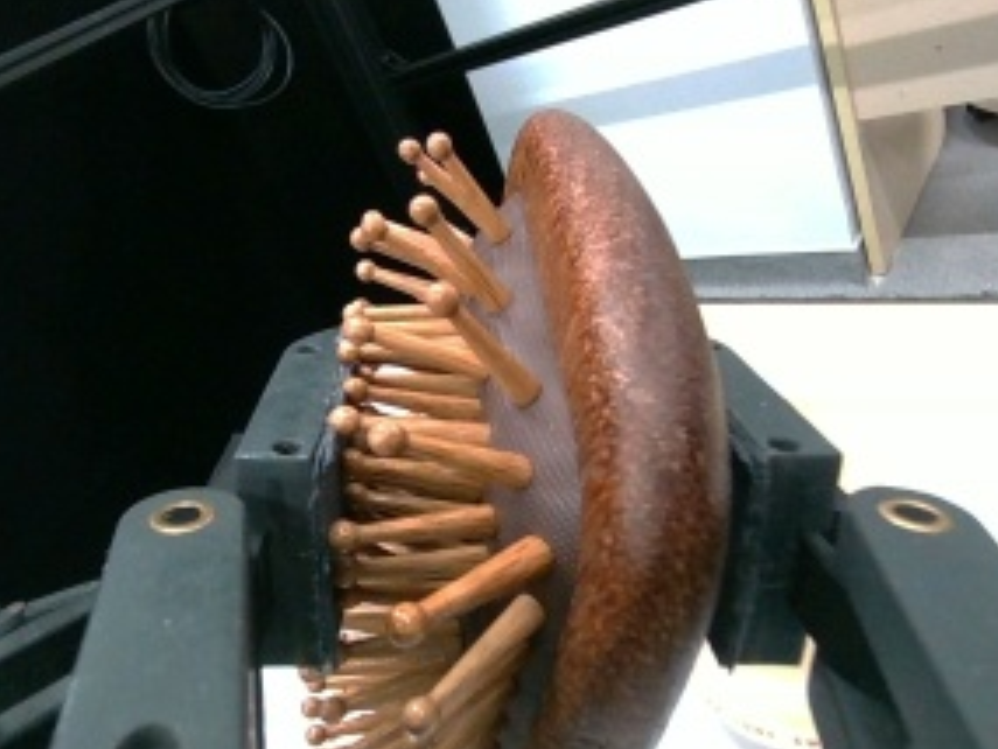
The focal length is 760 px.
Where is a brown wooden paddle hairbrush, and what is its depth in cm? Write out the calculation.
Position in the image: (530, 540)
Edges: (330, 423), (727, 461)
Apparent size = √((727 − 330)² + (461 − 423)²) = 399 px
True size ≈ 4.2 cm
Depth = focal length × true size / apparent size = 760 × 4.2 / 399 = 8.0 cm
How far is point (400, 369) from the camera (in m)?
0.107
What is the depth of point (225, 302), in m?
1.492
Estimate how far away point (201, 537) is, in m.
0.070
